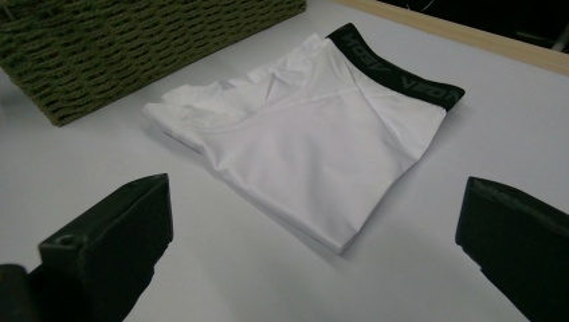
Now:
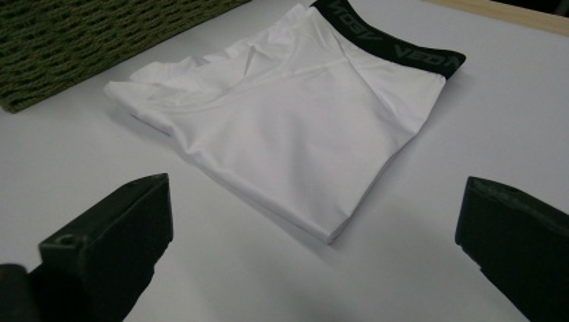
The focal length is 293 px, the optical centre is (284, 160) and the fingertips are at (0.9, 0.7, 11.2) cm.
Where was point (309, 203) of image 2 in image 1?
[323, 218]
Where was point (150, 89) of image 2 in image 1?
[183, 110]
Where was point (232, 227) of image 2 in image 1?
[256, 237]
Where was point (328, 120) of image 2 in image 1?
[340, 144]
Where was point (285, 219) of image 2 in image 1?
[302, 232]
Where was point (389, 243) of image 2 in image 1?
[393, 256]
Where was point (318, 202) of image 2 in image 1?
[331, 218]
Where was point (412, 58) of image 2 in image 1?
[417, 90]
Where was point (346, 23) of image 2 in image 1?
[358, 54]
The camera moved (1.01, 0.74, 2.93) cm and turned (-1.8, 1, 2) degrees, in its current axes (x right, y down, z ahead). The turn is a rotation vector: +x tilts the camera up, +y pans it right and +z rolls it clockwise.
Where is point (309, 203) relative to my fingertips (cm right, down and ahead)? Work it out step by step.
Same point in image 1: (323, 218)
Lens distortion: small, but the parallax is too slight for a reliable depth
Estimated depth ≈ 17.5 cm
Right of the camera = (x − centre x) × depth ÷ focal length = (309 − 284) × 17.5 ÷ 293 = 1.5 cm
Down from the camera = (y − centre y) × depth ÷ focal length = (203 − 160) × 17.5 ÷ 293 = 2.6 cm
From the fingertips = (right, down, depth) − fingertips = (1.5, 2.6, 17.5) − (0.9, 0.7, 11.2) = (0.6, 1.9, 6.3) cm
If I closed now, would that point be between the fingertips? no
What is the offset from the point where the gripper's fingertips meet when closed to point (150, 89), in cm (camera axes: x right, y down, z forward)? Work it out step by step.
Same point in image 1: (183, 110)
Lens distortion: small
Without the rotation = (183, 110) rotated by (1.8, -1, -2) degrees = (175, 104)
Disparity in x = 175 − 150 = 25 px
Pixels from centre = 175 − 284 = -109 px
Depth = (focal length × move right − pixels from centre × move ahead) ÷ disparity = (293 × 1.01 − (-109) × 2.93) ÷ 25 = (295.93 − (-319.37)) ÷ 25 = 615.3 ÷ 25 = 24.6 cm
Right of the camera = (x − centre x) × depth ÷ focal length = (150 − 284) × 24.6 ÷ 293 = -11.3 cm
Down from the camera = (y − centre y) × depth ÷ focal length = (89 − 160) × 24.6 ÷ 293 = -6.0 cm
From the fingertips = (right, down, depth) − fingertips = (-11.3, -6.0, 24.6) − (0.9, 0.7, 11.2) = (-12.2, -6.7, 13.4) cm
If I closed now, would that point be between the fingertips? no
